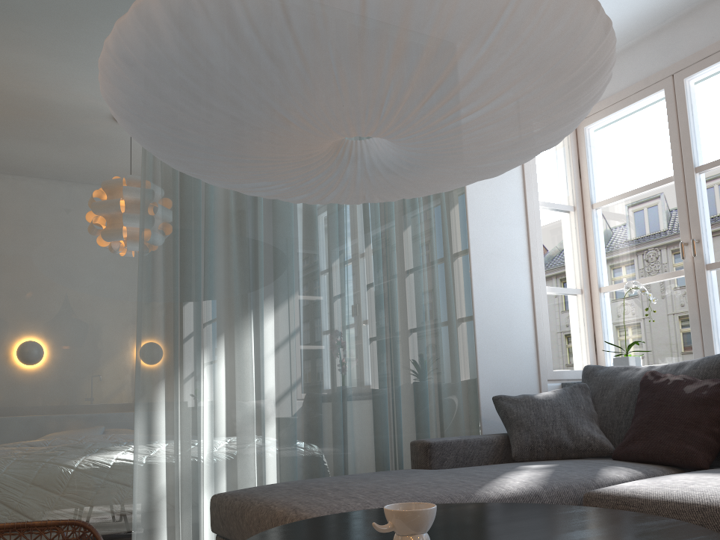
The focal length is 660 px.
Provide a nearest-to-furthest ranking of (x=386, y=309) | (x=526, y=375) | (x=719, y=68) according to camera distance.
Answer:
(x=386, y=309) → (x=526, y=375) → (x=719, y=68)

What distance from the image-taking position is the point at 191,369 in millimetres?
2786

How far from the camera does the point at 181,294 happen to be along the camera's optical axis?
283 cm

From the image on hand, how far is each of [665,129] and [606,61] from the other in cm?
3018

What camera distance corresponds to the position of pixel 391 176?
7.14 ft

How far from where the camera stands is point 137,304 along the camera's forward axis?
273cm

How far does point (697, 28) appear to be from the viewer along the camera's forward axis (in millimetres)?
3679

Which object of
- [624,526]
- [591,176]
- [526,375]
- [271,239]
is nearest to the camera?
[624,526]

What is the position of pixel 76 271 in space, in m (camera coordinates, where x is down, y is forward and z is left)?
(0.01, 2.64, 1.13)

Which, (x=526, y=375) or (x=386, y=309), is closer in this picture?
(x=386, y=309)

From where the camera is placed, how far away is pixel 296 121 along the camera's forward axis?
5.67ft

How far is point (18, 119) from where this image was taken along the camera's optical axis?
2652 millimetres

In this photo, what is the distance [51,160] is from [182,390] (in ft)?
3.50

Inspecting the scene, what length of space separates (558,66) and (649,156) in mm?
30513

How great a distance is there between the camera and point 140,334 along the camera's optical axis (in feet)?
8.89

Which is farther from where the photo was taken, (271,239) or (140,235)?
(271,239)

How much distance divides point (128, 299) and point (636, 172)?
3039 cm

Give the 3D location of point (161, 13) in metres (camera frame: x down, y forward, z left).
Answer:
(-0.56, 1.48, 0.43)

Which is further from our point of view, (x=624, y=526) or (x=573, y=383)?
(x=573, y=383)

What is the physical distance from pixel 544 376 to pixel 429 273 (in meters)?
0.95

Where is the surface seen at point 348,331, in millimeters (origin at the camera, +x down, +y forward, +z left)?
(303, 3210, 57)

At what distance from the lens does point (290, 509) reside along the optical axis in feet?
6.52

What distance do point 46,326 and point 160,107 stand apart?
1.24 m
